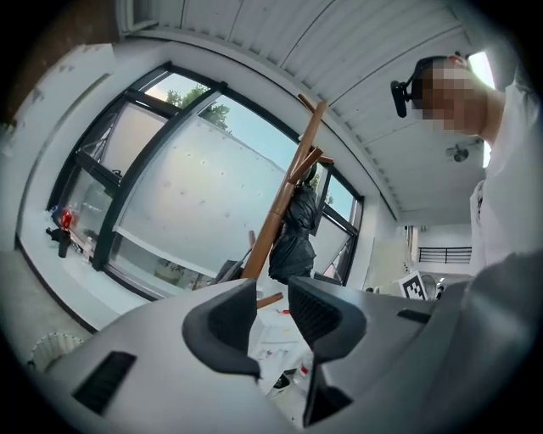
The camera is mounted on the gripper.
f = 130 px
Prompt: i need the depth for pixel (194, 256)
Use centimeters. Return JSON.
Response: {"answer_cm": 89}

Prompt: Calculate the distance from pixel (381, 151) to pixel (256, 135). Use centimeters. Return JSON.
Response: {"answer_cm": 162}

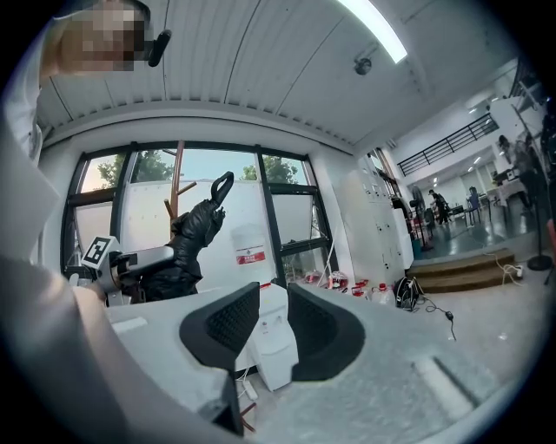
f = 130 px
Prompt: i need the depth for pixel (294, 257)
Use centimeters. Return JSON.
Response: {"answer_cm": 181}

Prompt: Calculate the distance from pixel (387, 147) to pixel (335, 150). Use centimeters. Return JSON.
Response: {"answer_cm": 492}

